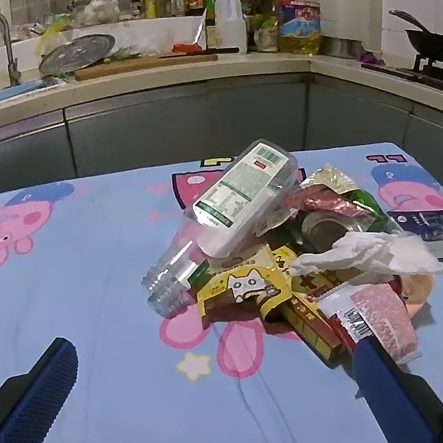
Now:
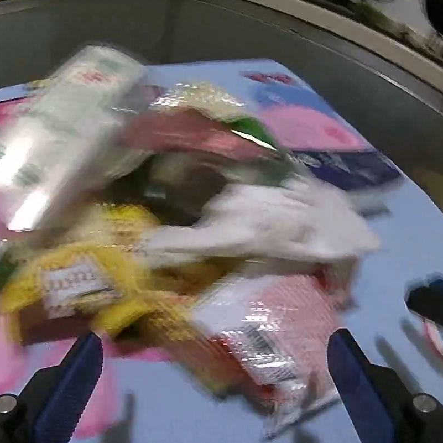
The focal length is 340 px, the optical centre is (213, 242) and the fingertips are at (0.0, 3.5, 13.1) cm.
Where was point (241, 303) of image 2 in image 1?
[347, 299]
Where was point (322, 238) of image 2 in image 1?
[396, 260]
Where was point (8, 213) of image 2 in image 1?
[206, 245]
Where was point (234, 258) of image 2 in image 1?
[343, 270]
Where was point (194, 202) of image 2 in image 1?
[322, 244]
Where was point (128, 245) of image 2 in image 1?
[280, 267]
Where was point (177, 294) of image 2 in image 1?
[310, 296]
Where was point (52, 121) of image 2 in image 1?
[236, 190]
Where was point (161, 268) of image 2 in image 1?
[300, 277]
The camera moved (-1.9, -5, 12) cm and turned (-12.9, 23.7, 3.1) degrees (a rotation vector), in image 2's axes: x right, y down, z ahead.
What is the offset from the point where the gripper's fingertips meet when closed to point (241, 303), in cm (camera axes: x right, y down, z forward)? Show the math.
Match in image 1: (347, 299)
Lens distortion: noticeable, but triangulation still works here
Corrected for the turn = (347, 299) rotated by (12.9, -23.7, -3.1) degrees = (200, 217)
Parallax in y = 217 − 303 = -86 px
Pixels from centre = 217 − 242 = -25 px
Depth = (focal length × move down − pixels from centre × move ahead) / parallax = (340 × (-5) − (-25) × 12) / (-86) = (-1700 − (-300)) / (-86) = -1400 / (-86) = 16.3 cm
Right of the camera = (x − centre x) × depth / focal length = (241 − 213) × 16.3 / 340 = 1.3 cm
Down from the camera = (y − centre y) × depth / focal length = (303 − 242) × 16.3 / 340 = 2.9 cm
Offset = (right, down, depth) − fingertips = (1.3, 2.9, 16.3) − (0.0, 3.5, 13.1) = (1.3, -0.6, 3.2) cm
Between the fingers? no
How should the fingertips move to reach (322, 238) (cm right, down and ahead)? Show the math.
Match in image 1: (396, 260)
Lens distortion: too large to triangulate
Estimated depth ≈ 18.8 cm
Right of the camera ≈ 6.2 cm
Down from the camera ≈ -0.3 cm
Offset = (right, down, depth) − fingertips = (6.2, -0.3, 18.8) − (0.0, 3.5, 13.1) = (6.2, -3.8, 5.7) cm
Between the fingers? no
